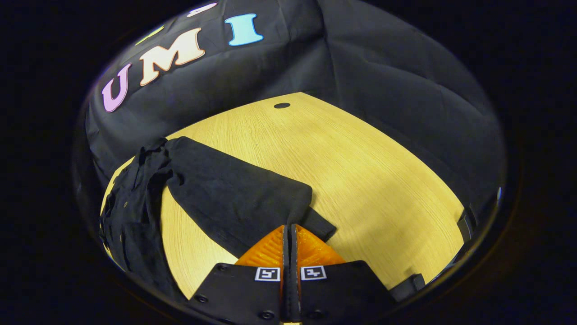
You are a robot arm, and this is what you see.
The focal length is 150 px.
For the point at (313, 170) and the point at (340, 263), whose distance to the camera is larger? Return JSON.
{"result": "point at (313, 170)"}
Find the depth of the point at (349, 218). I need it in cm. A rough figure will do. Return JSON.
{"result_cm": 15}
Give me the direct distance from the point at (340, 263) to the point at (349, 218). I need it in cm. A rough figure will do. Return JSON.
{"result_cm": 9}
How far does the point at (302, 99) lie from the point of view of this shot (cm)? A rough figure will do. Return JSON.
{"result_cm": 45}
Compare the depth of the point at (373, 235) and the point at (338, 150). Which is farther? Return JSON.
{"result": "point at (338, 150)"}
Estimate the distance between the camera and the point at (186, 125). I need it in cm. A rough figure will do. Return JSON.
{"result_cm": 57}
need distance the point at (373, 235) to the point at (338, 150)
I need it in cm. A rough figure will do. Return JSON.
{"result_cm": 16}
